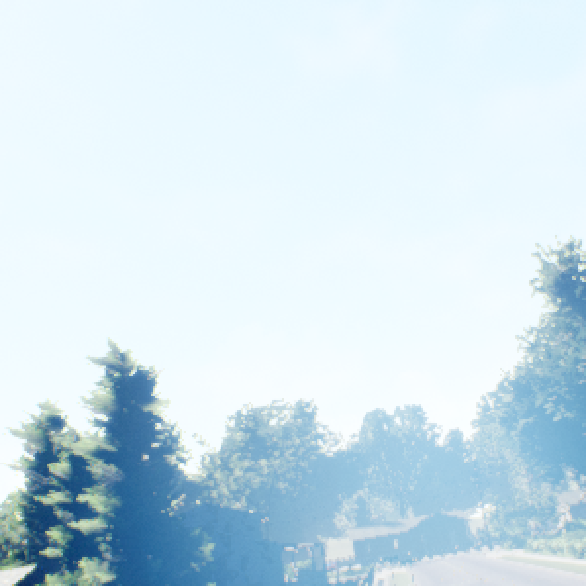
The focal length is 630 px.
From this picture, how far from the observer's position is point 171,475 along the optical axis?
33324 millimetres

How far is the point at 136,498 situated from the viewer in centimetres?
3125

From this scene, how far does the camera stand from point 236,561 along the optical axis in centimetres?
5151

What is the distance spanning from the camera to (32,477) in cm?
7542

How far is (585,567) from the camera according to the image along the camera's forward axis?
3420 cm

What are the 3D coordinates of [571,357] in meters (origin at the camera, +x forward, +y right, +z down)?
(37.82, 17.86, 4.12)

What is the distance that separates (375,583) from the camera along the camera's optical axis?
51.9 metres

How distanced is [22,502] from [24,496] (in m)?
1.08

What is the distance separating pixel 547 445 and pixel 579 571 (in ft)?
34.8

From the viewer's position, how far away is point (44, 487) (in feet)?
241

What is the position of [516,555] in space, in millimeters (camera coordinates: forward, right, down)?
(55765, 21873, 25798)

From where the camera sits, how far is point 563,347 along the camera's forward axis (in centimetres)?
4428

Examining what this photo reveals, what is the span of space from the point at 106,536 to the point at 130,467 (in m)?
3.88

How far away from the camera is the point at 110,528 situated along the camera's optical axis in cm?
3128

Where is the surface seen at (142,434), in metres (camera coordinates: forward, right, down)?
(33.58, -7.65, 7.58)
